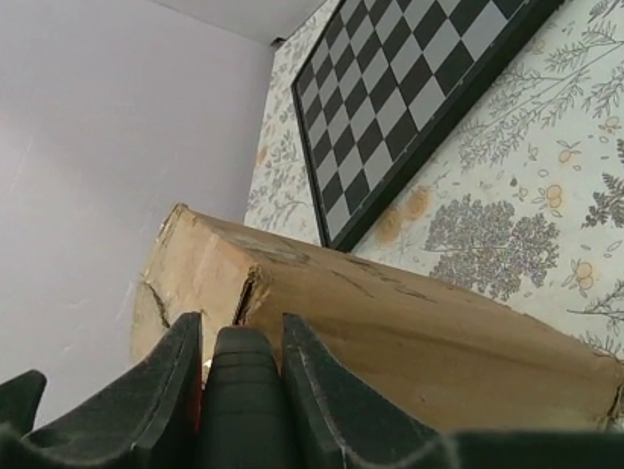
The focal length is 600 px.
The distance between the lens and the spot at pixel <58, 319> is 78.1cm.
The z-distance from the camera to the spot at pixel <595, 333> is 34.3cm.
Depth comparison of the spot at pixel <214, 321> and the spot at pixel <104, 44>: the farther is the spot at pixel <104, 44>.
Comparing the spot at pixel <529, 229> with the spot at pixel <75, 151>, the object at greater depth is the spot at pixel <75, 151>.
